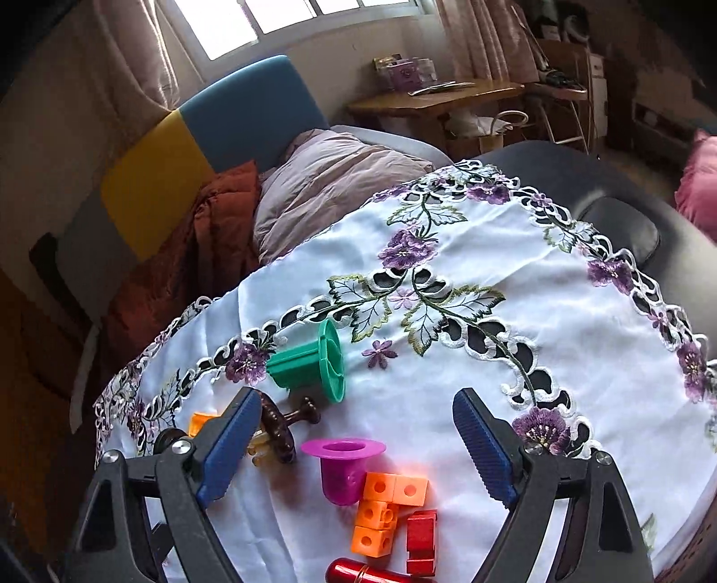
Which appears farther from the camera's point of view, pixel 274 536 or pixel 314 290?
pixel 314 290

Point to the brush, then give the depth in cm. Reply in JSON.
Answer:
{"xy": [278, 426], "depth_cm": 17.0}

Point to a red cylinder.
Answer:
(358, 572)

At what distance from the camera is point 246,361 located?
27.7 centimetres

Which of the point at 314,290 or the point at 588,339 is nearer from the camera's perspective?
the point at 588,339

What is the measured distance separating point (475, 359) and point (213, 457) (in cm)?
18.9

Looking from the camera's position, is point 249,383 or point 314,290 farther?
point 314,290

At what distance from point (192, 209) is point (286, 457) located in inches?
24.97

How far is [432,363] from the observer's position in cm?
21.1

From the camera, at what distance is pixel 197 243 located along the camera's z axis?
49.3 centimetres

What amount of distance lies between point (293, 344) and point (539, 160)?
1.517 feet

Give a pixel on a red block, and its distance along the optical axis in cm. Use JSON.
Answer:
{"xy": [421, 538], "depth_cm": 11.3}

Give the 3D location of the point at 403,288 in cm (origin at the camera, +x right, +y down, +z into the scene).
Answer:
(4.5, -2.5, 26.5)

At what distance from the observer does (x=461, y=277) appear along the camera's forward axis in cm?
24.7

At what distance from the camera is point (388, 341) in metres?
0.233

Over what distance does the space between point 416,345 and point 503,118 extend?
966mm

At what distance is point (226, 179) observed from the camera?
1.779 feet

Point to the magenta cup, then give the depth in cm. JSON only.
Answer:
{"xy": [343, 471], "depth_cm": 15.2}

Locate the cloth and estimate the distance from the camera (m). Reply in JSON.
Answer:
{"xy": [560, 322], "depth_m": 0.184}

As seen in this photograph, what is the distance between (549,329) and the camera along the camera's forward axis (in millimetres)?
186

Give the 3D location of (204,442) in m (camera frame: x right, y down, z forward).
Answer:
(-0.049, 0.041, 0.071)

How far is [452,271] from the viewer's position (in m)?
0.255
